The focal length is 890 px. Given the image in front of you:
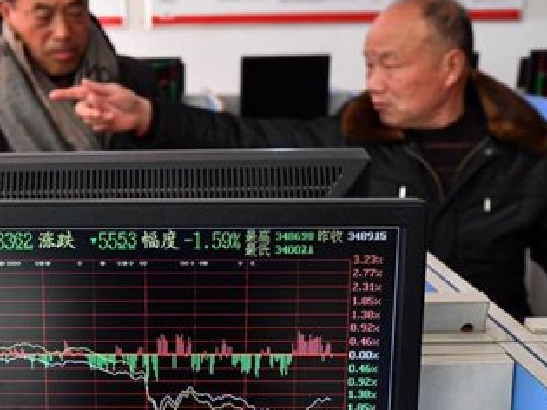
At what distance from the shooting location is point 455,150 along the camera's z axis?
194 centimetres

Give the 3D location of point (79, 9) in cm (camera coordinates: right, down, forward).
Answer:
(-43, -44, 196)

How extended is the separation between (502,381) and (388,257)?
0.23m

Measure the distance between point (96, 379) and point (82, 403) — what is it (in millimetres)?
23

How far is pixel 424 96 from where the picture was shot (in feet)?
6.29

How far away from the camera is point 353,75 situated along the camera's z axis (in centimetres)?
489

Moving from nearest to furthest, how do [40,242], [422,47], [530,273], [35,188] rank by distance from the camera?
[40,242] < [35,188] < [422,47] < [530,273]

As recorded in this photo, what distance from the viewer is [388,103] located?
76.7 inches

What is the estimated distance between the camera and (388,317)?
0.69 meters

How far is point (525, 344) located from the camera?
885mm

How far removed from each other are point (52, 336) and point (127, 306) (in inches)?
2.5

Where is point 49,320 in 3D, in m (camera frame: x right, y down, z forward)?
(-0.17, 0.09, 0.66)

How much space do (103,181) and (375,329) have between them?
32cm

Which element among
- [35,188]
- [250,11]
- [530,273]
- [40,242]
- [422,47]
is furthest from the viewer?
[250,11]

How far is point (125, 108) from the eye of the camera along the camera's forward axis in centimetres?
157

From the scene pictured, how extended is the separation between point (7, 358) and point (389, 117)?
1411mm

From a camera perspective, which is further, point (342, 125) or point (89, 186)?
point (342, 125)

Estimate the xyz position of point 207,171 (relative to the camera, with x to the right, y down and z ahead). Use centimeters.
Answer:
(-7, -3, 88)

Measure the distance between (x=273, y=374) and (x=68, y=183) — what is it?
301mm

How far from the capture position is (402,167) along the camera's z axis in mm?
1918

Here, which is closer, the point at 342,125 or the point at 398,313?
the point at 398,313

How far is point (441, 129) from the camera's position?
6.40ft

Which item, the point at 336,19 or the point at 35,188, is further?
the point at 336,19
